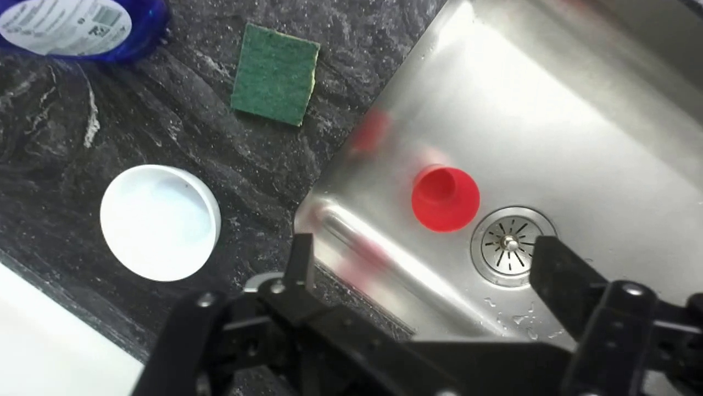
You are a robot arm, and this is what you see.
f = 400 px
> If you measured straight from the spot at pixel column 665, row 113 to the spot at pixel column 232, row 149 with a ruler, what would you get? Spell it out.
Fifty centimetres
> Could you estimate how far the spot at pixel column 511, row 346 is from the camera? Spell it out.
Nine centimetres
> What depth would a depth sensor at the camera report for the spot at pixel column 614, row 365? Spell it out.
Eight centimetres
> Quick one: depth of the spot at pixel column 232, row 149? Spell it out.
Forty-one centimetres
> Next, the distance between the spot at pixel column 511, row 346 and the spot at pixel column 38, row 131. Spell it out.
Fifty-two centimetres
